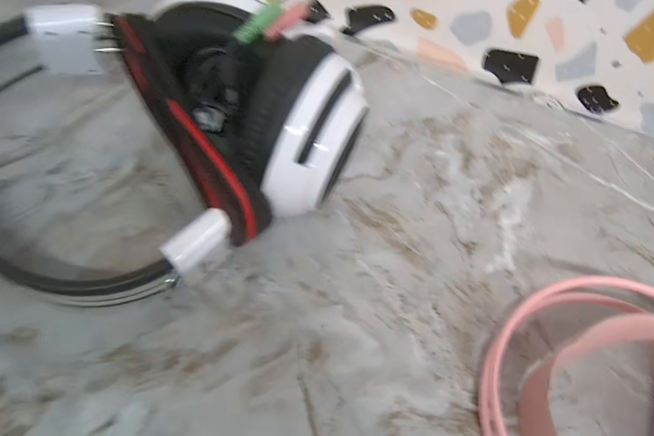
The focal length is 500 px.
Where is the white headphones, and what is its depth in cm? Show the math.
Pixel: (260, 108)
Edge pixels: (72, 5), (207, 257)
Span in pixels = sqrt((207 - 72)^2 + (257 - 5)^2) = 286 px
True span ≈ 15.5 cm
Distance from the camera = focal length * true span / span in pixels = 500 * 15.5 / 286 = 27.1 cm
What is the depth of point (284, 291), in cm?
30.7
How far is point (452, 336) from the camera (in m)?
0.323
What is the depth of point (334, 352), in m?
0.295
